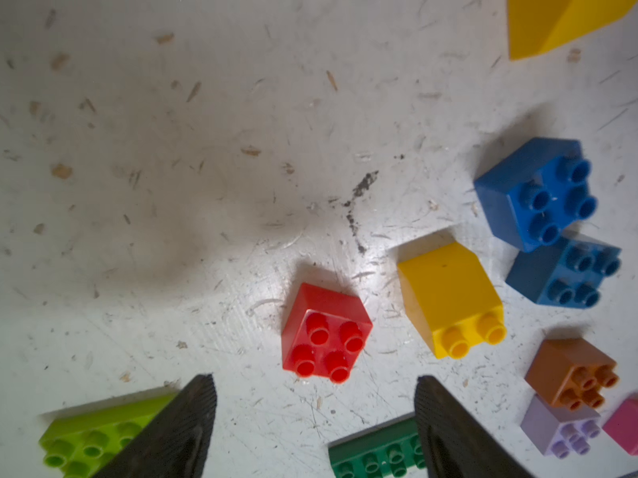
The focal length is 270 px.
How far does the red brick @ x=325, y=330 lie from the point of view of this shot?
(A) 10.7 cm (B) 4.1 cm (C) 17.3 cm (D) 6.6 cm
(A)

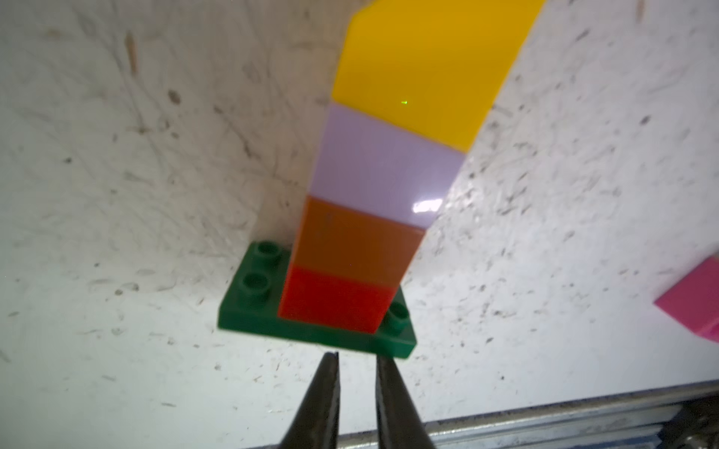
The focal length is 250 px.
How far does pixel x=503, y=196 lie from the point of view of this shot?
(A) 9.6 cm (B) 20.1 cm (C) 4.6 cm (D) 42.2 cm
(A)

